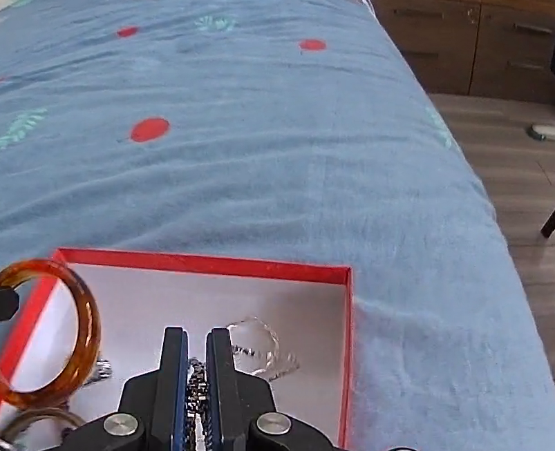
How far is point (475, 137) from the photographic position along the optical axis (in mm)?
1280

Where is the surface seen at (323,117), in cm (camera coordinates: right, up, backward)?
(5.2, 11.6, -45.0)

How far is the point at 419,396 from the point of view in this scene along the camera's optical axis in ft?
0.76

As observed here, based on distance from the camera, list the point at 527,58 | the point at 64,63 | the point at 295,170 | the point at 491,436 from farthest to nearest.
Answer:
1. the point at 527,58
2. the point at 64,63
3. the point at 295,170
4. the point at 491,436

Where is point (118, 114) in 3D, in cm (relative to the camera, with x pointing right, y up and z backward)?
(-19.0, 13.7, -48.1)

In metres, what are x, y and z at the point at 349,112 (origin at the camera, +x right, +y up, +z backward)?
(0.083, 0.124, -0.460)

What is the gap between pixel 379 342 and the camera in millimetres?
256

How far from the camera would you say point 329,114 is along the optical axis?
45.5cm

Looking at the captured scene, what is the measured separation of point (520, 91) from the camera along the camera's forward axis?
1.43 metres

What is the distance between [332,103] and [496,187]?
0.85m

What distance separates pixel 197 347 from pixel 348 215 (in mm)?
156

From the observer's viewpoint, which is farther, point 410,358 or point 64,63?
point 64,63

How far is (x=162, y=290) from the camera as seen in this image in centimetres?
28.7

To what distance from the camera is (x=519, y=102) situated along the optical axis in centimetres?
146.1

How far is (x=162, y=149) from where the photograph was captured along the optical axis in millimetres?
412

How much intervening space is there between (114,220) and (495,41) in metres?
1.51

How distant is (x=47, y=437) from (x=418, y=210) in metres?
0.32

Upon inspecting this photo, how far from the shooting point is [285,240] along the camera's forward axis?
31.8 centimetres

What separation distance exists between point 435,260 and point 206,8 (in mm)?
700

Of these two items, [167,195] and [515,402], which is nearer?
[515,402]

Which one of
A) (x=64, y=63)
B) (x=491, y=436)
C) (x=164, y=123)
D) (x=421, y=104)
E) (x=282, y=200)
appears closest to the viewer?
(x=491, y=436)

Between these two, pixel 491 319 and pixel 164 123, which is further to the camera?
pixel 164 123

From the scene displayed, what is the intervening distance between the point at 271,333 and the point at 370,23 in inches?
27.35
